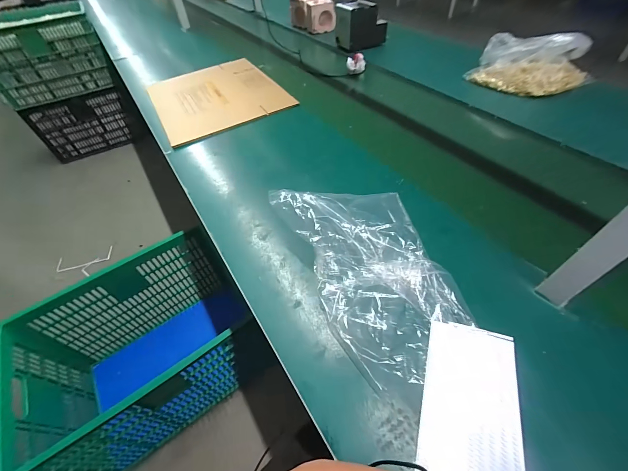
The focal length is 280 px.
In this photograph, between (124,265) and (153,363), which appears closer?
(124,265)

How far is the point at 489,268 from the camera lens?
51.8 centimetres

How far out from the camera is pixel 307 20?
1349mm

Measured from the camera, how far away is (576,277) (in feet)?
1.41

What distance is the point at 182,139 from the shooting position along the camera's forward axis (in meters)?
0.83

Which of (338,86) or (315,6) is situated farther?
(315,6)

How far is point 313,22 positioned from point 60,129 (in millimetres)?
1794

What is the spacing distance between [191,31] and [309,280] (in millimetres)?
2039

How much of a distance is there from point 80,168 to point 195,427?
1942 millimetres

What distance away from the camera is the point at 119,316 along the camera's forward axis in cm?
108.0

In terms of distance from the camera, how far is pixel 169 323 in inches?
48.52

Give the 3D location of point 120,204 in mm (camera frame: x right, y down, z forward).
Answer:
(-1123, -179, 1655)

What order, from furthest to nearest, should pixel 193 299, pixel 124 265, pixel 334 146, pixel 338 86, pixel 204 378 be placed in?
pixel 193 299, pixel 338 86, pixel 124 265, pixel 204 378, pixel 334 146

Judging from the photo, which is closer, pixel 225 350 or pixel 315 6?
pixel 225 350

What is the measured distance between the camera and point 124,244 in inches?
60.29

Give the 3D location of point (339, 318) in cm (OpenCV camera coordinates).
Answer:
(3.9, 12.8, 44.1)

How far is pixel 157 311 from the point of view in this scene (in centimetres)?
117.5

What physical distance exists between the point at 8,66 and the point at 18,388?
5.962 ft

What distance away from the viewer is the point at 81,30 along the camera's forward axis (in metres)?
1.65

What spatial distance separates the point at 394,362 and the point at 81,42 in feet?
7.73

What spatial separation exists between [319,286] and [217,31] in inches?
73.56

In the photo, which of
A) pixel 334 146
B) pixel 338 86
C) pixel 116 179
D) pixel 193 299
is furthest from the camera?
pixel 116 179

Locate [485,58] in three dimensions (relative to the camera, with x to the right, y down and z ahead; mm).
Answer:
(570, -589, 946)
